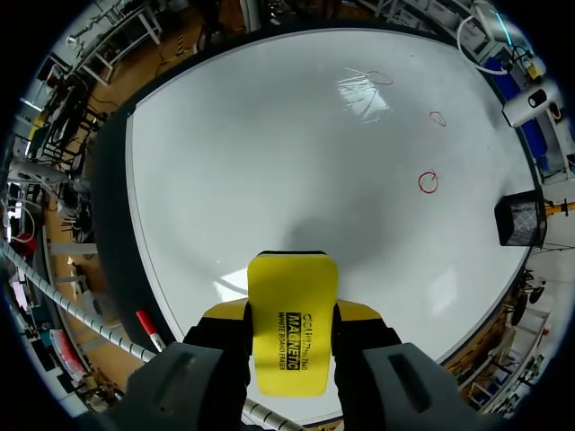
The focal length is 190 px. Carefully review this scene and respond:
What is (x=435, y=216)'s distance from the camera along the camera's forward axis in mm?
176

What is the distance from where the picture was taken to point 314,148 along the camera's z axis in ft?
0.606

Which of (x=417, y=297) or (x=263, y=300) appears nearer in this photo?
(x=263, y=300)

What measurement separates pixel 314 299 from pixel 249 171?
0.463ft

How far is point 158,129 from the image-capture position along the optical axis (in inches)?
7.62

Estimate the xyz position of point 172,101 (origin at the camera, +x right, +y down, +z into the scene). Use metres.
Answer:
(-0.176, -0.174, 0.197)

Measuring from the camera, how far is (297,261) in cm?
9.5

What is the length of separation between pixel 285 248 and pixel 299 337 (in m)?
0.097

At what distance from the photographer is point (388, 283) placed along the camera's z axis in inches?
6.78

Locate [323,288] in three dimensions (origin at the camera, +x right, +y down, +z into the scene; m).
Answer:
(0.016, 0.035, 0.092)

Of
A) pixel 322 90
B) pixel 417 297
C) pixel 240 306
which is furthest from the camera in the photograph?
pixel 322 90

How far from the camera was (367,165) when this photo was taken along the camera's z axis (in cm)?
18.2

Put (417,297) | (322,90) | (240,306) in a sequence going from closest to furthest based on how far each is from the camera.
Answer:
(240,306) → (417,297) → (322,90)

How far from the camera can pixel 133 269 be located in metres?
0.182

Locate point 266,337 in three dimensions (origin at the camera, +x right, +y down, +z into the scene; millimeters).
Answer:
(-14, 64, 89)

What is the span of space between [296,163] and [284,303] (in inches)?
5.34

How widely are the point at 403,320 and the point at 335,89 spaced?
11.36 inches

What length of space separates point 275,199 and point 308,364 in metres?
0.143

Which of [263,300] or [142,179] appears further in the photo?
[142,179]

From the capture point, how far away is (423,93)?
0.189 meters

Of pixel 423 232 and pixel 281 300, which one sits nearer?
pixel 281 300

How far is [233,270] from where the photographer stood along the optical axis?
0.580 feet
